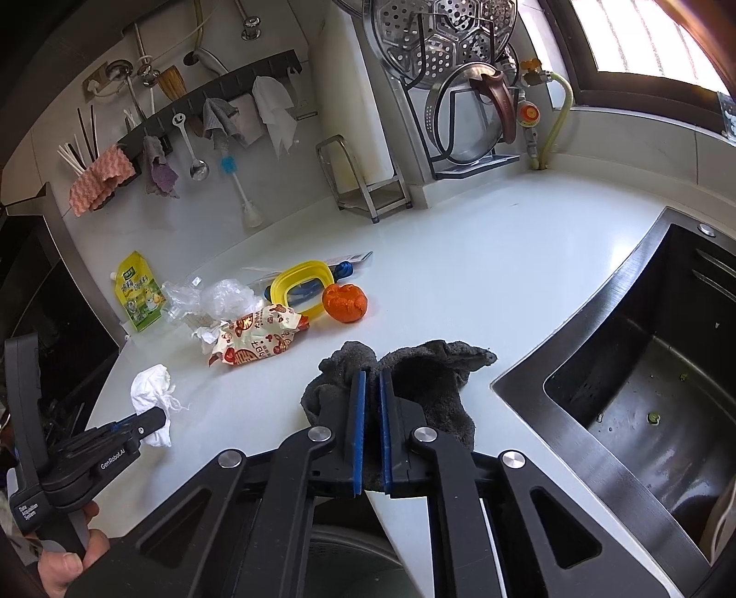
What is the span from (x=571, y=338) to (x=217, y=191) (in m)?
0.682

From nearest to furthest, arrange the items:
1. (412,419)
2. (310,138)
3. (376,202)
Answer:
(412,419) → (376,202) → (310,138)

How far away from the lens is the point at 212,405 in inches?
9.25

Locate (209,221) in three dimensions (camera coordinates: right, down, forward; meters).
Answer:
(-0.371, -0.214, 0.558)

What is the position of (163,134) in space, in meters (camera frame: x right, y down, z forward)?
(-0.442, -0.386, 0.393)

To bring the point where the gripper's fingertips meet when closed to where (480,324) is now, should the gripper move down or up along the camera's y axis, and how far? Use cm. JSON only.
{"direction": "up", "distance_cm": 2.8}

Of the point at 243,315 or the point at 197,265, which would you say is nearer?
the point at 243,315

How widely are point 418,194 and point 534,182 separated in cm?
22.6

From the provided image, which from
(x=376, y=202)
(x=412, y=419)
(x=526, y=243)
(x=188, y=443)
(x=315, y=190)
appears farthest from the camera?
(x=315, y=190)

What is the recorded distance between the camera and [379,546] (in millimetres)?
150

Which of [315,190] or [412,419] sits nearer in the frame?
[412,419]

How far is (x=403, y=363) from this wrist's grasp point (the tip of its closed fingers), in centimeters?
2.2

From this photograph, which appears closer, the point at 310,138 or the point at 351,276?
the point at 351,276

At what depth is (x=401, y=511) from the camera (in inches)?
4.65

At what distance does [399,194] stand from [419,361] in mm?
415

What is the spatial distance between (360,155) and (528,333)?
35.9 cm

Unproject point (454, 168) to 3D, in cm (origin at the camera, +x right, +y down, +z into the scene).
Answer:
(14.3, -24.7, 42.0)

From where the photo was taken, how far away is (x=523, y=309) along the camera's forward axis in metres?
0.199

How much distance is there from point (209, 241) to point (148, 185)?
214 millimetres

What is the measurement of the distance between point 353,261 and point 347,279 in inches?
1.45

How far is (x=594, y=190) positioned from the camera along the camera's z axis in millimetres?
328

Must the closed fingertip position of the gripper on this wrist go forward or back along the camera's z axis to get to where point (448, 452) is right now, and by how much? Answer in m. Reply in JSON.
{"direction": "back", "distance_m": 0.061}

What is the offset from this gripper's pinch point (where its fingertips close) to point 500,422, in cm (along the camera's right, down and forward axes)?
(7.3, 2.4, 1.0)

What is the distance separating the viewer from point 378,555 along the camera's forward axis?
0.481 feet

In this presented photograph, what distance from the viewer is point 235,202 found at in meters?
0.564

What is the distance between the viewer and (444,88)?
0.289m

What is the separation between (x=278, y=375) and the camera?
0.785 ft
